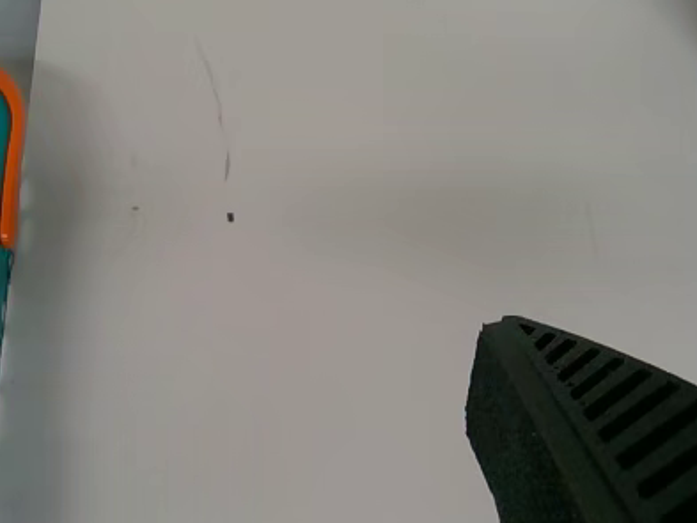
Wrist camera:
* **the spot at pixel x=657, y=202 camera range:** 0.47 m
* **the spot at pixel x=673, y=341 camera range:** 0.44 m
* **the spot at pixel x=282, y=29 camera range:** 0.48 m
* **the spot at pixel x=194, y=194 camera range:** 0.42 m
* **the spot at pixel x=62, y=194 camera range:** 0.41 m
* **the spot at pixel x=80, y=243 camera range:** 0.40 m
